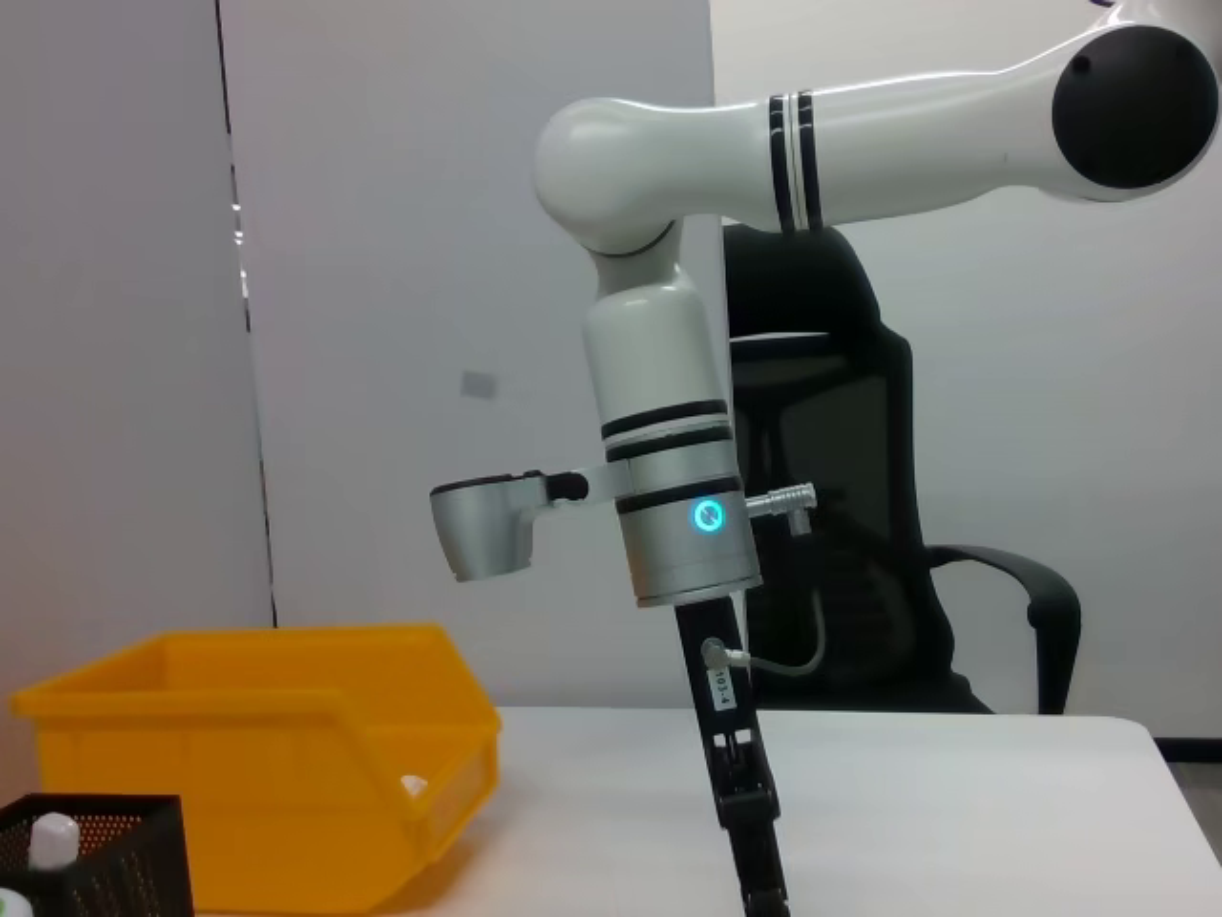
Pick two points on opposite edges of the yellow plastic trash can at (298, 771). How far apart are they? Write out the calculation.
Real size: about 23.5 cm
Opposite edges: (43, 779), (495, 765)
Apparent size = sqrt((495 - 43)^2 + (779 - 765)^2) = 452 px
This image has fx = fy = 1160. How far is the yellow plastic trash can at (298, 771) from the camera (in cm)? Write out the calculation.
Distance from the camera = focal length * real size / apparent size = 1160 * 23.5 / 452 = 60.3 cm
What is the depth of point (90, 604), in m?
0.745
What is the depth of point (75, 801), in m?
0.472
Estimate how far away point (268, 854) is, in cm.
58.4
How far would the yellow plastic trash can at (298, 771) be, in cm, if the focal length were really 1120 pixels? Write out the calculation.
Distance from the camera = focal length * real size / apparent size = 1120 * 23.5 / 452 = 58.2 cm
